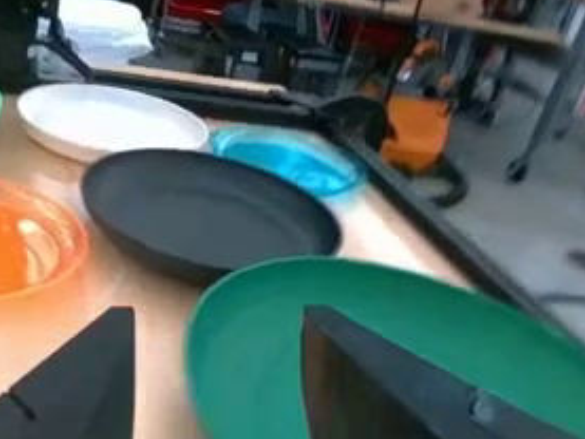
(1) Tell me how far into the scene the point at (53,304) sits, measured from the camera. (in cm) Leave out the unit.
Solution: 38.0
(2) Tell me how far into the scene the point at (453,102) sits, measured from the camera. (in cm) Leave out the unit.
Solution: 350.2
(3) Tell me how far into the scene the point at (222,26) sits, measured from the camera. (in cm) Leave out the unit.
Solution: 322.5
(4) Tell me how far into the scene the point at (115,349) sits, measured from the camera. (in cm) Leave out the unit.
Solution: 8.4
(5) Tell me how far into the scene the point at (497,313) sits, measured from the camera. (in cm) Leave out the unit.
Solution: 44.9
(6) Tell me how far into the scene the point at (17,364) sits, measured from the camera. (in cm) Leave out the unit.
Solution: 32.6
